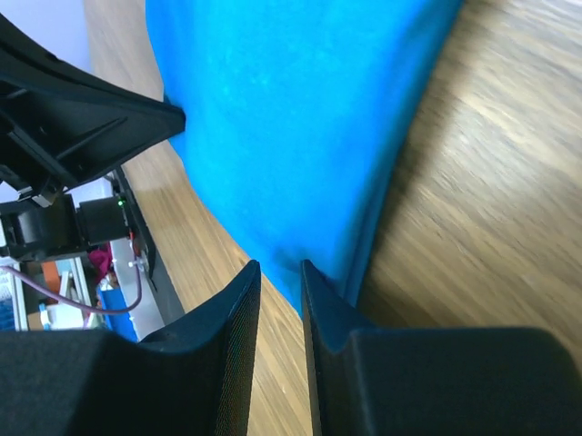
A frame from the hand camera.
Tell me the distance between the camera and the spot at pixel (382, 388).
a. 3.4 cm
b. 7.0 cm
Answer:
a
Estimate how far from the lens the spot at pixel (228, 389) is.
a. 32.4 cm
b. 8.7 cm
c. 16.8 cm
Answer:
b
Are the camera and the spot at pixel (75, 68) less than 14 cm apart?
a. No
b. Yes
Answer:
a
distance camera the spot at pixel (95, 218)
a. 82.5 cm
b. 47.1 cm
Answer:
b
